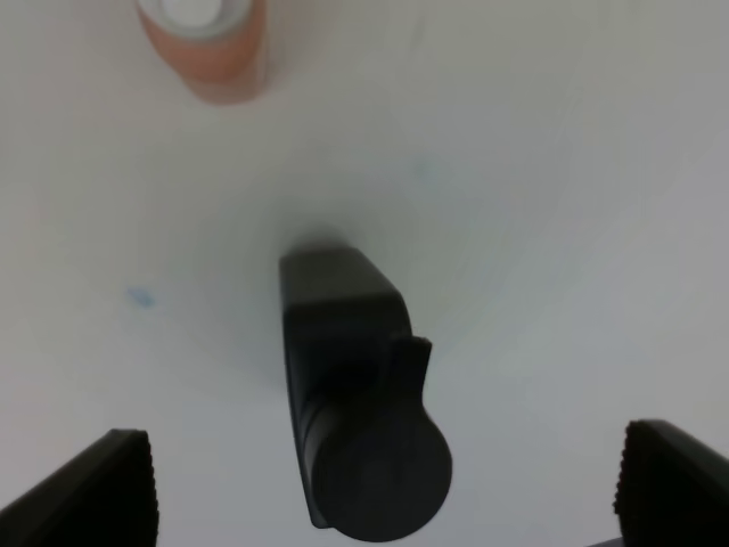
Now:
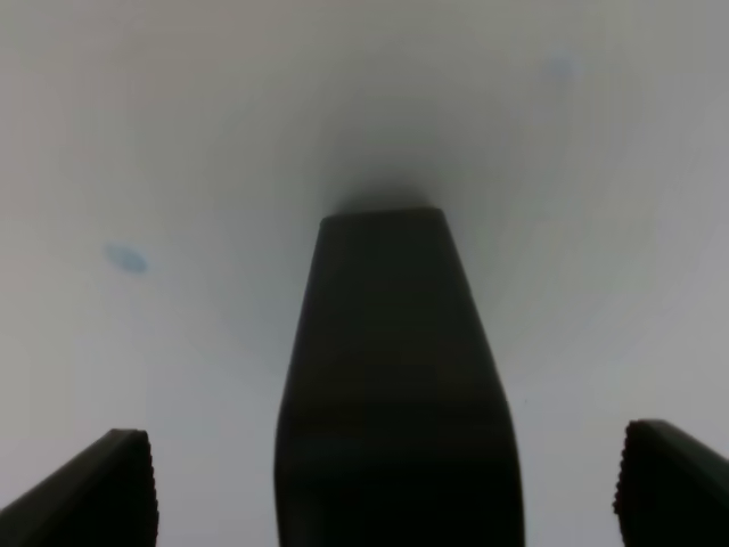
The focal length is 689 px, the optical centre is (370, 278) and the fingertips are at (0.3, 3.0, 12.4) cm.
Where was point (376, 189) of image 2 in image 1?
[313, 237]
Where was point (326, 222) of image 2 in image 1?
[282, 260]
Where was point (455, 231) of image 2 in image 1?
[371, 257]
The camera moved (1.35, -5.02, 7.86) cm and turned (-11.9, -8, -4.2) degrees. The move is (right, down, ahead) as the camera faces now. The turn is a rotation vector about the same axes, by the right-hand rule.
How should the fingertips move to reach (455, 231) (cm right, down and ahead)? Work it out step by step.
In image 1: (371, 257)
Lens distortion: small
Without the rotation = (371, 257) rotated by (11.9, 8, 4.2) degrees = (477, 113)
Parallax in y = 113 − 231 = -118 px
Pixels from centre = 113 − 278 = -165 px
Depth = (focal length × move down − pixels from centre × move ahead) ÷ parallax = (689 × (-5.02) − (-165) × 7.86) ÷ (-118) = (-3458.78 − (-1296.9)) ÷ (-118) = -2161.88 ÷ (-118) = 18.3 cm
Right of the camera = (x − centre x) × depth ÷ focal length = (455 − 370) × 18.3 ÷ 689 = 2.3 cm
Down from the camera = (y − centre y) × depth ÷ focal length = (231 − 278) × 18.3 ÷ 689 = -1.2 cm
Offset = (right, down, depth) − fingertips = (2.3, -1.2, 18.3) − (0.3, 3.0, 12.4) = (2.0, -4.2, 5.9) cm
Is that point where the fingertips would close? no
